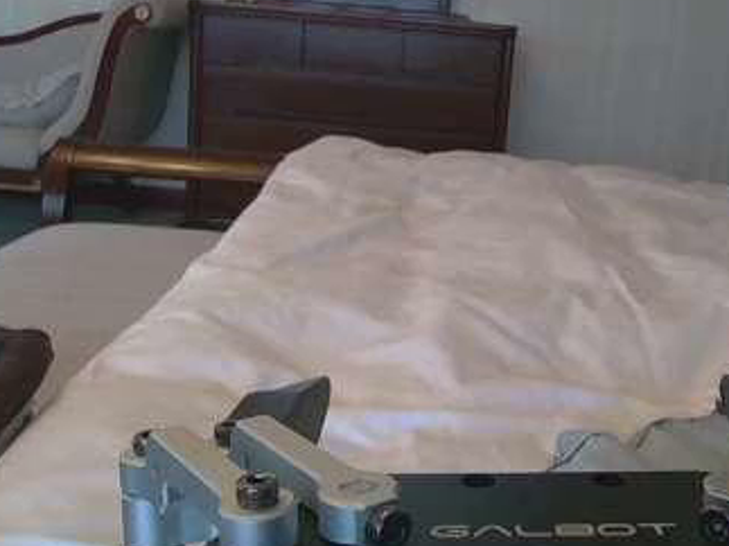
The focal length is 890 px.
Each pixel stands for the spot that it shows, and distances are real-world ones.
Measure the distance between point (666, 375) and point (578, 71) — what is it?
3066 millimetres

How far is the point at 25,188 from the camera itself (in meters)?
3.094

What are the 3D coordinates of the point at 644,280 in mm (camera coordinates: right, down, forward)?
(308, 10, 955)

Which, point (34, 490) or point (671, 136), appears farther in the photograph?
point (671, 136)

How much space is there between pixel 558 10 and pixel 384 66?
879mm

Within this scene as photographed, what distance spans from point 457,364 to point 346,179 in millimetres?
727

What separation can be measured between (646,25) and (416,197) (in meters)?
2.602

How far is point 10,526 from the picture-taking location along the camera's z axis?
1.453 ft

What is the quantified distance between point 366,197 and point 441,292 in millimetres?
471

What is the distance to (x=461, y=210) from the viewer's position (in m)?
1.258

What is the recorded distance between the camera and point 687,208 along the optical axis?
1.426 meters

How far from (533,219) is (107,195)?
2.626 m

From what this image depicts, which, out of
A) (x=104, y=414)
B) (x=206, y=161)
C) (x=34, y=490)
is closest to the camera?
(x=34, y=490)

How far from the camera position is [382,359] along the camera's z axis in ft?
2.351

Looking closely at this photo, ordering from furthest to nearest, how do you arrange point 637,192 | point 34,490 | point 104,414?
point 637,192 → point 104,414 → point 34,490

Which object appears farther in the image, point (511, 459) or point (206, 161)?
point (206, 161)

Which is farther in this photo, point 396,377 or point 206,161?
point 206,161

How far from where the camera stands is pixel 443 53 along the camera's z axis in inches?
123.86

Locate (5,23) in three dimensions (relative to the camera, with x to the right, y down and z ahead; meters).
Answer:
(-1.424, -1.002, 3.675)

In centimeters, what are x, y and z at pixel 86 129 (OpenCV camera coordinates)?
(-90.5, -47.7, 303.4)

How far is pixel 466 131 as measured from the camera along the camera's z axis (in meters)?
3.215

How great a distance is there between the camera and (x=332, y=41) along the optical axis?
10.361 ft

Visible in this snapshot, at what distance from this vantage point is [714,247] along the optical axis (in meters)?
1.178
